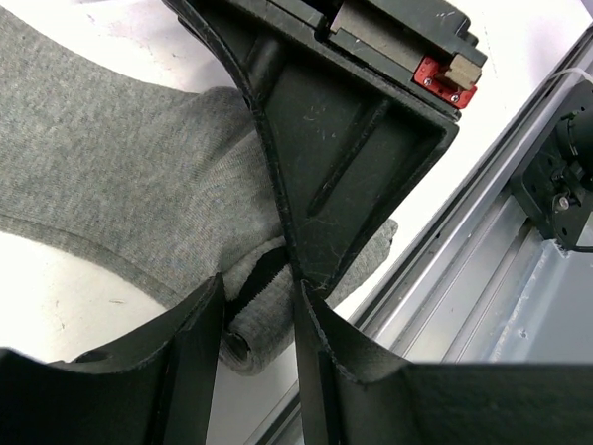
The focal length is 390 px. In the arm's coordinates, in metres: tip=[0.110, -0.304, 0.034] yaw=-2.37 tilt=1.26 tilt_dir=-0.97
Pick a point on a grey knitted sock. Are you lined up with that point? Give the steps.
Grey knitted sock: pixel (88, 161)
Spot straight below the gripper: (253, 289)
Gap right in the picture ≈ -0.066 m
Gap up in the picture ≈ 0.049 m
Picture right, in the arm's axes = (cos(yaw), sin(yaw)) = (cos(-2.37), sin(-2.37)) = (-0.717, -0.697)
Picture up, in the arm's axes = (-sin(yaw), cos(yaw)) = (0.697, -0.717)
Move = gap right · picture right + gap up · picture up = -0.066 · (-0.717, -0.697) + 0.049 · (0.697, -0.717) = (0.081, 0.011) m
Target = tip + move = (0.110, -0.304) + (0.081, 0.011) = (0.191, -0.293) m
Distance to move = √(0.081² + 0.011²) = 0.082 m
Lined up (within 0.02 m)? 0.082 ≥ 0.02, so no
